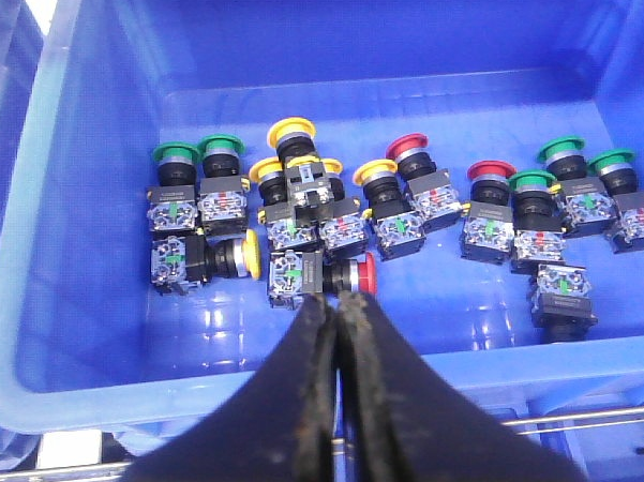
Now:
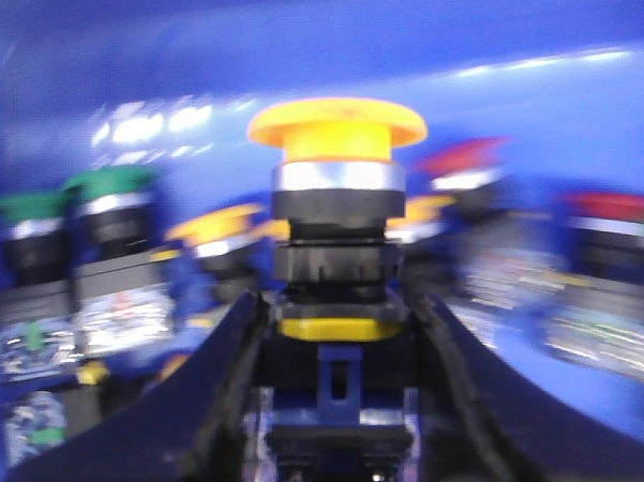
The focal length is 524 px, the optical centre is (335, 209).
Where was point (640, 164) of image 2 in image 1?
[515, 160]
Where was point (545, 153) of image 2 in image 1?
[461, 153]
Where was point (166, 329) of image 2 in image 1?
[241, 213]
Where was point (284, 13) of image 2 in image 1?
[318, 80]
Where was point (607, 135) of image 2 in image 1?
[496, 145]
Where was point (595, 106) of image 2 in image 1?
[489, 132]
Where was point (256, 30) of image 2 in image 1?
[302, 87]
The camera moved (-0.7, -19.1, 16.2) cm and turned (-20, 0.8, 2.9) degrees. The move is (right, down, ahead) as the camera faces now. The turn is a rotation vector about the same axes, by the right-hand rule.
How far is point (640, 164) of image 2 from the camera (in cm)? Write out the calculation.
Same point in image 1: (515, 160)
Lens distortion: small
Without the rotation = (515, 160) rotated by (20, -0.8, -2.9) degrees = (517, -49)
Parallax in y = -49 - 164 = -213 px
Pixels from centre = -49 - 209 = -258 px
Depth = (focal length · move down - pixels from centre · move ahead) / parallax = (524 · (-19.1) - (-258) · 16.2) / (-213) = (-10008.4 - (-4179.6)) / (-213) = -5828.8 / (-213) = 27.4 cm
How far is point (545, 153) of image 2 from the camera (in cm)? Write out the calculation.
Same point in image 1: (461, 153)
Lens distortion: small
Without the rotation = (461, 153) rotated by (20, -0.8, -2.9) degrees = (458, -54)
Parallax in y = -54 - 153 = -207 px
Pixels from centre = -54 - 209 = -263 px
Depth = (focal length · move down - pixels from centre · move ahead) / parallax = (524 · (-19.1) - (-263) · 16.2) / (-207) = (-10008.4 - (-4260.6)) / (-207) = -5747.8 / (-207) = 27.8 cm
